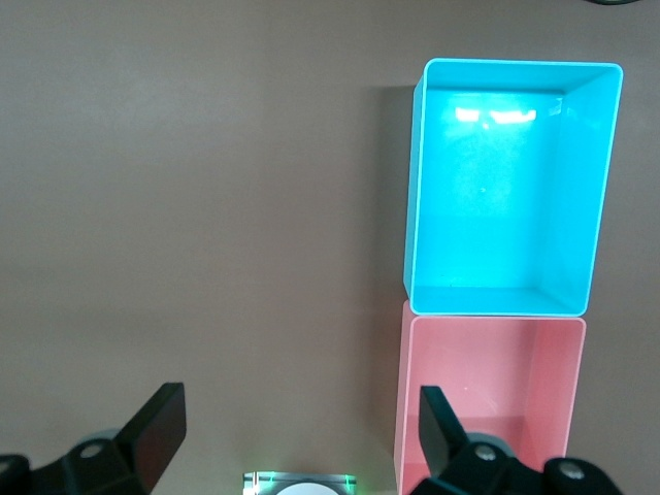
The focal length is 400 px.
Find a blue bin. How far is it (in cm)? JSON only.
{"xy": [512, 146], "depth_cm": 58.4}
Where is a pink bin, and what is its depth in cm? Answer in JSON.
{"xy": [505, 371], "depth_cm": 65.3}
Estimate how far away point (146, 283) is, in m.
0.617
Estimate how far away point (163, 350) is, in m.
0.639
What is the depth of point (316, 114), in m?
0.572
